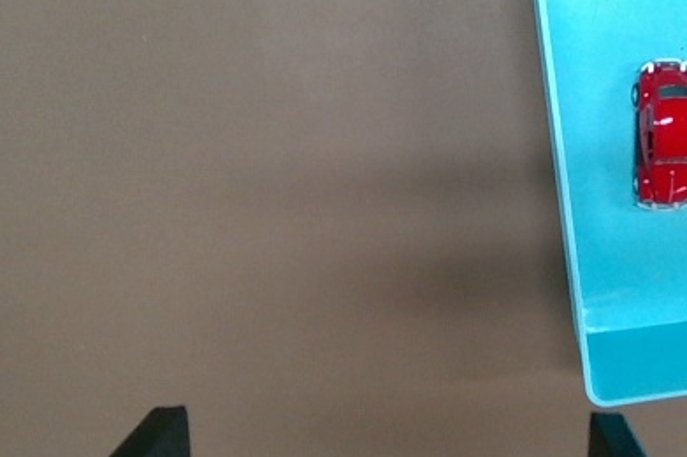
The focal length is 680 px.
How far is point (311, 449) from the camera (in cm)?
59.5
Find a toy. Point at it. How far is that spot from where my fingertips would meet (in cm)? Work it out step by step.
Where the fingertips would meet: pixel (395, 429), depth ≈ 16.4 cm
Toy: pixel (665, 95), depth ≈ 50.0 cm
Ahead = object depth − fingertip depth = 50.0 − 16.4 = 33.6 cm
Right of the fingertips ≈ 17.6 cm
Down from the fingertips ≈ -12.3 cm
Distance = √(ahead² + right² + down²) = √(33.6² + 17.6² + (-12.3)²) = 39.9 cm
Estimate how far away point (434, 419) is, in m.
0.586
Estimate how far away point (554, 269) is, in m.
0.560
